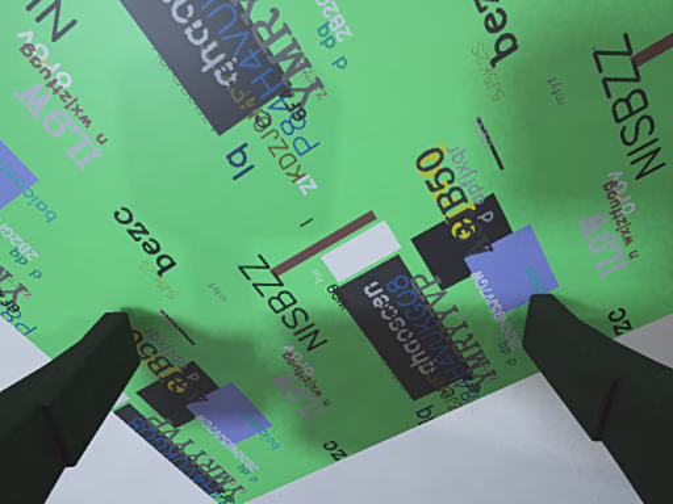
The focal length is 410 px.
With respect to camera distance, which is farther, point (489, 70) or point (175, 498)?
point (175, 498)

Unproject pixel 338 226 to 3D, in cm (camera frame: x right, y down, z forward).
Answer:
(0.0, -0.6, 9.6)

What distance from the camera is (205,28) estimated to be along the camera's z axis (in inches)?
3.12

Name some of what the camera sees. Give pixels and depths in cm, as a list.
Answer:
- box (327, 205): 9.4 cm

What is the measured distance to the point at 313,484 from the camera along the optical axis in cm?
20.8

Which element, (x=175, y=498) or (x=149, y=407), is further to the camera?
(x=175, y=498)

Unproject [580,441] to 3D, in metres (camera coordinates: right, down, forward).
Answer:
(0.115, 0.090, 0.196)

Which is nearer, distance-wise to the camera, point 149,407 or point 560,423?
point 149,407

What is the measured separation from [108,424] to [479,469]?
0.583 ft

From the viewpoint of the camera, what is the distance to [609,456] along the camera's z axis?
7.87 inches

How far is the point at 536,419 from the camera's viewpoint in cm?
19.0

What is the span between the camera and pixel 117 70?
8.2 cm

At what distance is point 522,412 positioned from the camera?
7.40 inches

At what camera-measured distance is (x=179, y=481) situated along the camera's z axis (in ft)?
0.676

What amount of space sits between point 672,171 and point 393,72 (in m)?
0.066

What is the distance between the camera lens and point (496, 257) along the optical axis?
3.94 inches

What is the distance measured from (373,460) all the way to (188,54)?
190 millimetres
